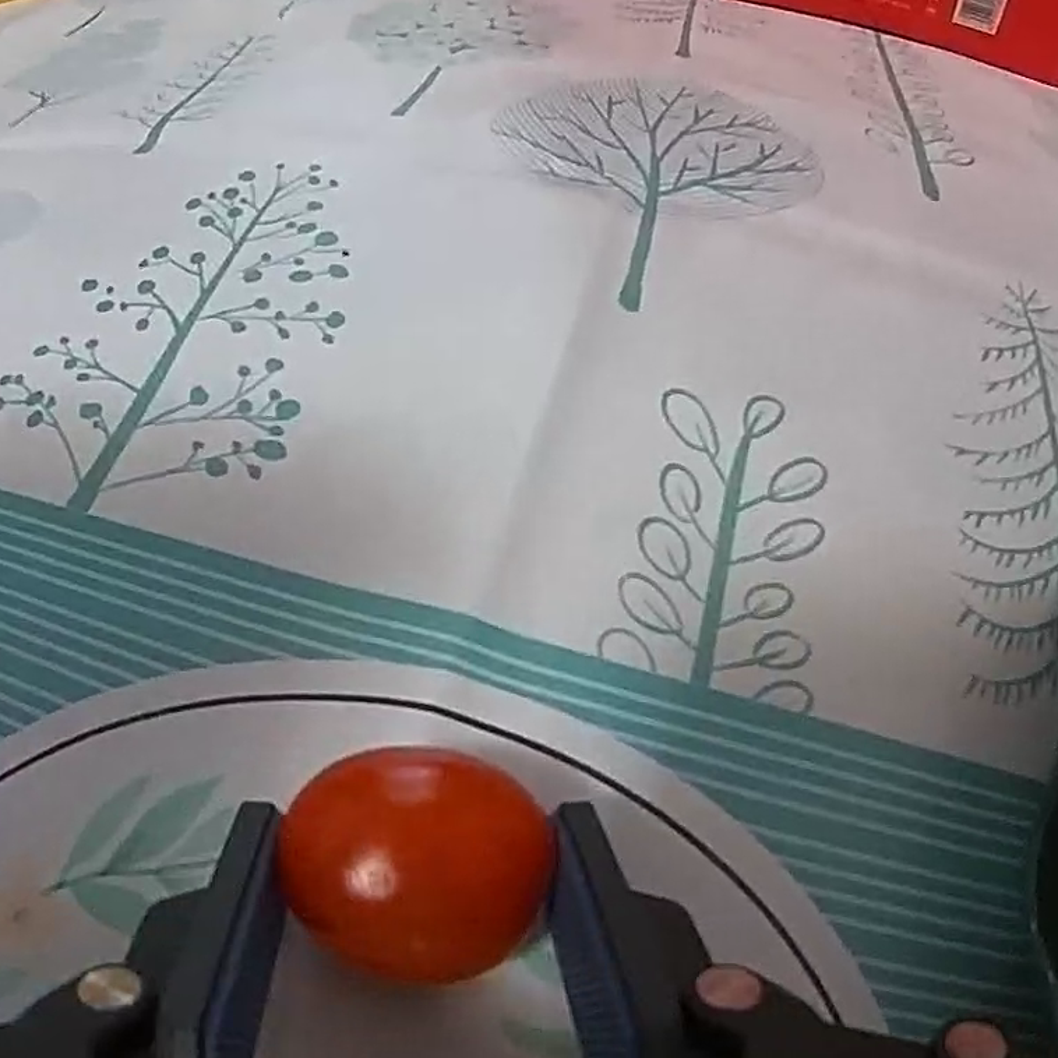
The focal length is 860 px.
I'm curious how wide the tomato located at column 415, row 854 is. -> 1.4in.
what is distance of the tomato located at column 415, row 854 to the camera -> 4.0in.
